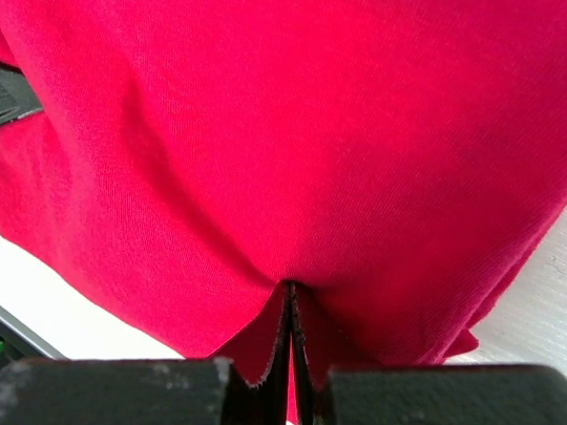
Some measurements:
**Out of the spot at (483,229) and the spot at (64,340), which is closer in? Tell me briefly.**
The spot at (483,229) is the nearer one.

**Checking: how far is the spot at (565,135) from my camera right now? Tell me briefly.**
Estimated at 3.1 inches.

**How far away from the viewer does the spot at (314,346) sit? Tell me briefly.**
The spot at (314,346) sits about 3.4 inches away.

**Camera distance of the spot at (498,141)? Tell me briefly.**
The spot at (498,141) sits about 3.3 inches away.

